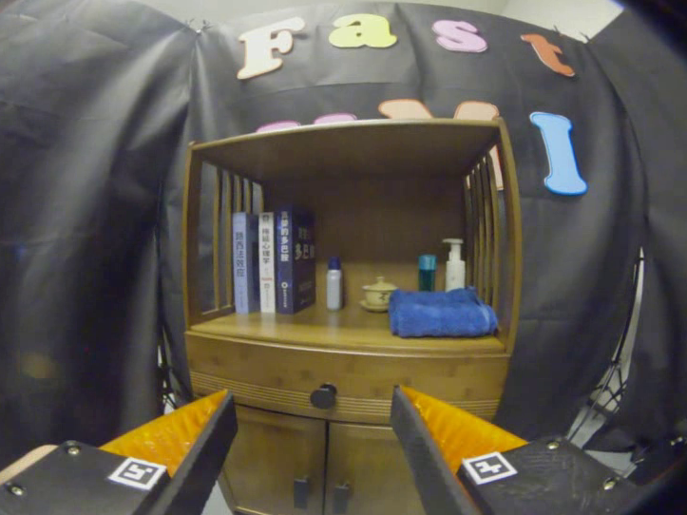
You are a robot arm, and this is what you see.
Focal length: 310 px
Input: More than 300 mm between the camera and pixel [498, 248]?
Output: yes
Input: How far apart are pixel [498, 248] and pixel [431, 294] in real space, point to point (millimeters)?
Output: approximately 167 mm
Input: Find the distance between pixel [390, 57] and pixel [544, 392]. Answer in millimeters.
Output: approximately 1239 mm
